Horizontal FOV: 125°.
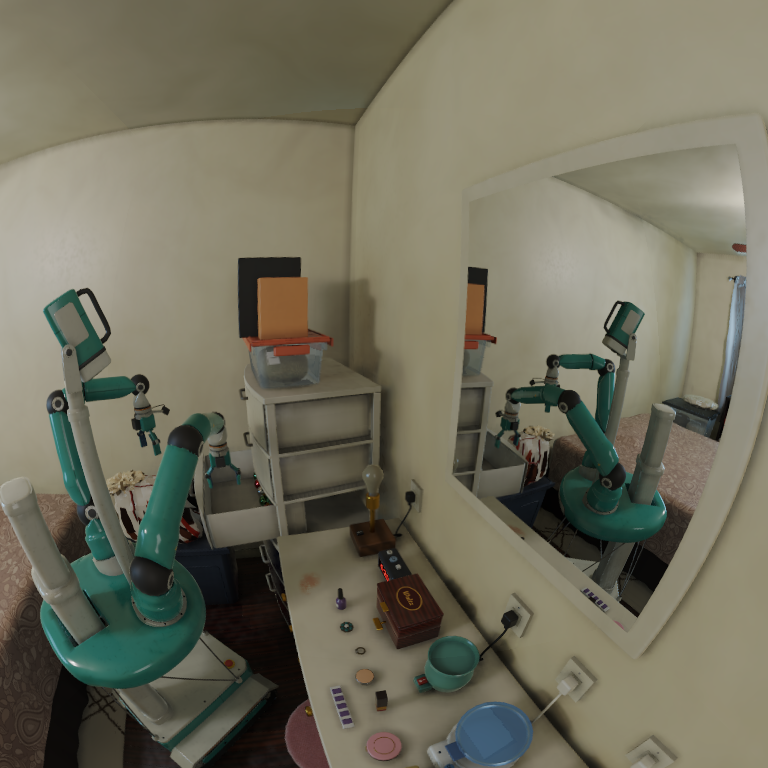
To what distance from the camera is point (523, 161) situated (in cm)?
51.3

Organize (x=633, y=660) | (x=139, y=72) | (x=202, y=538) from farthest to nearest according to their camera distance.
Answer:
(x=202, y=538) > (x=139, y=72) > (x=633, y=660)

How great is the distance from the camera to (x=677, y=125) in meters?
0.223

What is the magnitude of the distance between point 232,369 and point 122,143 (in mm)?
1337

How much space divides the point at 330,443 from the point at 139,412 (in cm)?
66.4

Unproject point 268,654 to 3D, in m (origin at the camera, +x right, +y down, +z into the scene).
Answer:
(-0.533, 1.249, 1.225)

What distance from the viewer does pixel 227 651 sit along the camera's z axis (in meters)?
1.025

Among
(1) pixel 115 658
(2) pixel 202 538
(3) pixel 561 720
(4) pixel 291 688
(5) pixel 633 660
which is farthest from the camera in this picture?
(2) pixel 202 538

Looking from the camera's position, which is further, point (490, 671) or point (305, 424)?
point (305, 424)

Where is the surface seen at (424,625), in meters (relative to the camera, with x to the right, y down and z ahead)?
(0.092, 0.548, 0.664)

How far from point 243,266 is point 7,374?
1619 mm

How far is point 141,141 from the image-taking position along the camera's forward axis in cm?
113.0

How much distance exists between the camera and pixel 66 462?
0.710 metres

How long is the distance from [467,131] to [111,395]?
1225mm

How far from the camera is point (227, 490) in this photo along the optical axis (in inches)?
57.87

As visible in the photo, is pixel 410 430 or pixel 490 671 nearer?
pixel 490 671

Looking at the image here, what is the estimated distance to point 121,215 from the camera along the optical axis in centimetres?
120.9

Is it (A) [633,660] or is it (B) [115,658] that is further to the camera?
(B) [115,658]

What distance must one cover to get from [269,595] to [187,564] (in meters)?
0.501

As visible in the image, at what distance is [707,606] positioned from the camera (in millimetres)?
234

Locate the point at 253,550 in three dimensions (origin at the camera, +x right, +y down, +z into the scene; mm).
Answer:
(-792, 1010, 1868)

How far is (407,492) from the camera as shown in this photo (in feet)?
3.485

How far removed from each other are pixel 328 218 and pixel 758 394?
5.631ft
